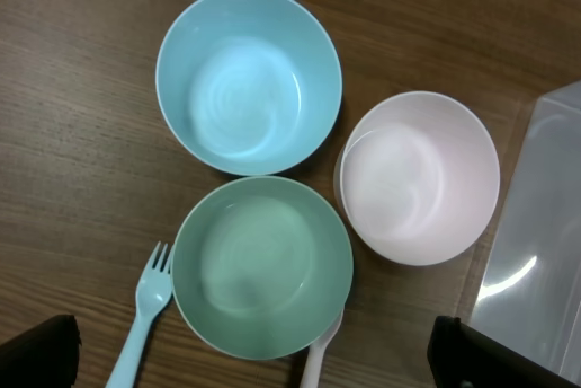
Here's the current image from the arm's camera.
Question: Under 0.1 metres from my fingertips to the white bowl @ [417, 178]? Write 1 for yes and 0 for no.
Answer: 0

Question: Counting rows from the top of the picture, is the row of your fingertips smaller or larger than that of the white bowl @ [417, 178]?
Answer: larger

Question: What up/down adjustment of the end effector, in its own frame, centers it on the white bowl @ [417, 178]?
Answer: 0.040 metres down

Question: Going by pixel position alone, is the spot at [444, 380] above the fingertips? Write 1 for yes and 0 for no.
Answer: 0

